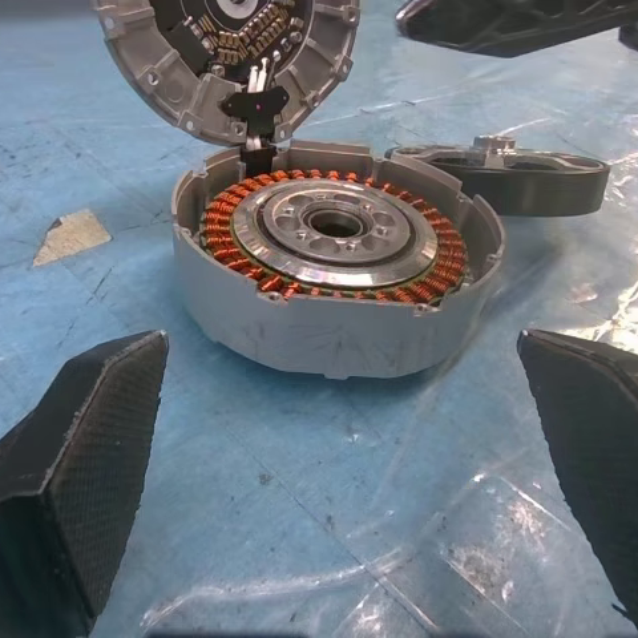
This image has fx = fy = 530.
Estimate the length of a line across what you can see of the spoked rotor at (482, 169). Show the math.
True span ≈ 7.6 cm
Endpoints: (398, 148), (600, 200)
Span in pixels = √((600 − 398)² + (200 − 148)²) = 209 px
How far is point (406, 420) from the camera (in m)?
0.14
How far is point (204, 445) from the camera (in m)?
0.12
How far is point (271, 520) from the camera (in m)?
0.11
